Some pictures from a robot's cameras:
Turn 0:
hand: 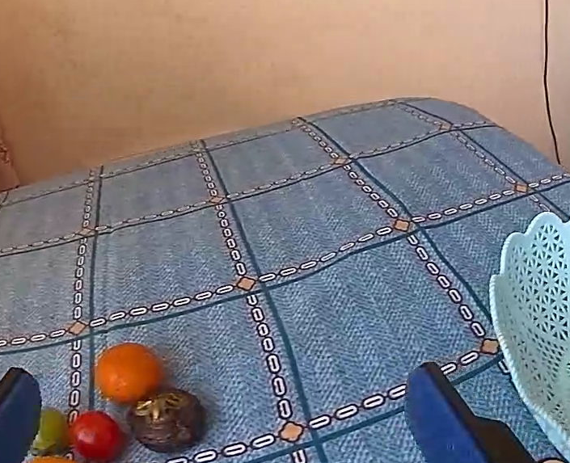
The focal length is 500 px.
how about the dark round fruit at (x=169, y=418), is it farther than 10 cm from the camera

yes

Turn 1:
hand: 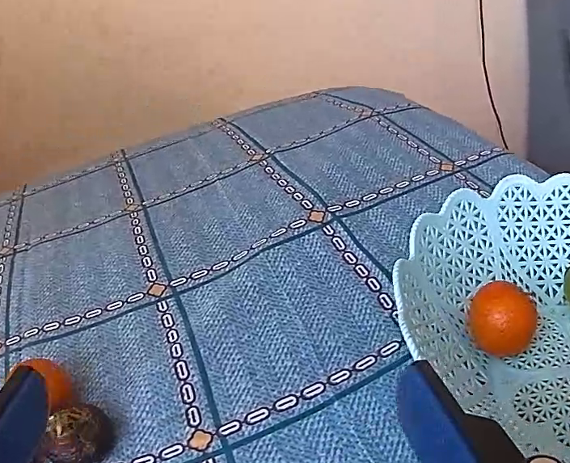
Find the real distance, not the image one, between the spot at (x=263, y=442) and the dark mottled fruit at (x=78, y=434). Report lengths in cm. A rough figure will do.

9 cm

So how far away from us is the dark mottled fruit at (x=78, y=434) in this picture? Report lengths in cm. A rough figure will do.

22 cm

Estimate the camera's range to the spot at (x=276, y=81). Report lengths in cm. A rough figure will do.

121 cm

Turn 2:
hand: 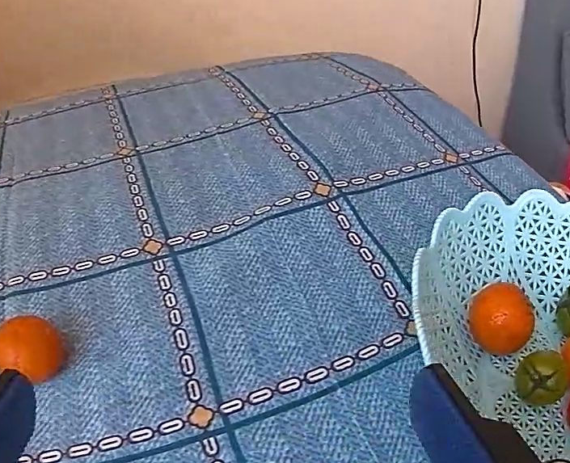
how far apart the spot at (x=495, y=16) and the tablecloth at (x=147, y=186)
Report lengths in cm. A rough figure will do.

137 cm

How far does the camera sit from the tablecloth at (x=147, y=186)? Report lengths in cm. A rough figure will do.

37 cm

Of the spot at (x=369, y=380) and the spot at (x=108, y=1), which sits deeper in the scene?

the spot at (x=108, y=1)

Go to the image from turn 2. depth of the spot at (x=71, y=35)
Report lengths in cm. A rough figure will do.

99 cm

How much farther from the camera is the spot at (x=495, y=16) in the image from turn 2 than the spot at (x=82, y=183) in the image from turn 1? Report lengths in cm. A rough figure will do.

82 cm

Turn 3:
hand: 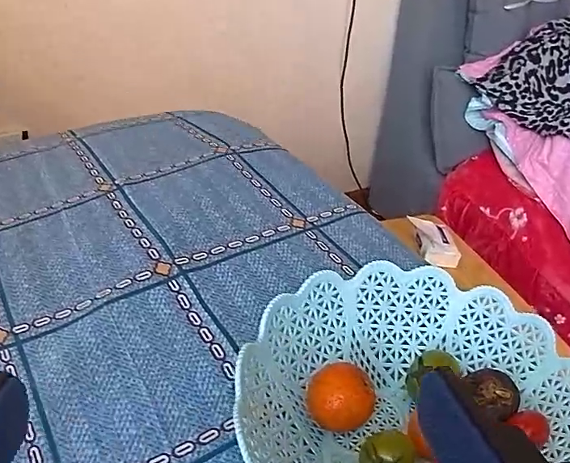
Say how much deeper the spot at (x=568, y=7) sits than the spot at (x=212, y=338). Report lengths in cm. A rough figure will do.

117 cm

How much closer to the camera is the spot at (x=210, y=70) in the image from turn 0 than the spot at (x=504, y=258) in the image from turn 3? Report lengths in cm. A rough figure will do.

17 cm

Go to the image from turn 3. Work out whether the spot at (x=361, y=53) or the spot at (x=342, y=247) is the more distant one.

the spot at (x=361, y=53)

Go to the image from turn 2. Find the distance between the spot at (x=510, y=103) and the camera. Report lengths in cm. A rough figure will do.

152 cm

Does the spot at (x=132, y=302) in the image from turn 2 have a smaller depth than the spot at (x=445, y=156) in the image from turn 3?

yes

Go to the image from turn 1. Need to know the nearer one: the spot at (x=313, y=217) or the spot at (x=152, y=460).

the spot at (x=152, y=460)

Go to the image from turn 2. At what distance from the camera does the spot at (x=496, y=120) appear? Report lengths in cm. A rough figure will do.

158 cm

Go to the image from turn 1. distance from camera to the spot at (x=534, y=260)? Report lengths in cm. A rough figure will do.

28 cm

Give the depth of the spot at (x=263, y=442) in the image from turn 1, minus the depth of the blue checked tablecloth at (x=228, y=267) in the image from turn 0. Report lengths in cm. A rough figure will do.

-14 cm

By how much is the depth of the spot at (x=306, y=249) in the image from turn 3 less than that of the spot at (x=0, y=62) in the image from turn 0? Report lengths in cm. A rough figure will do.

59 cm

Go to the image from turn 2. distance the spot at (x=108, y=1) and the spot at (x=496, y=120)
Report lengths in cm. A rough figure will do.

128 cm

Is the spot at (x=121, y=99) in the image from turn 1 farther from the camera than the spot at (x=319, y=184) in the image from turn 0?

yes

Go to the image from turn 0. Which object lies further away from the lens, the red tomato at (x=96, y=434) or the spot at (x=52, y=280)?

the spot at (x=52, y=280)

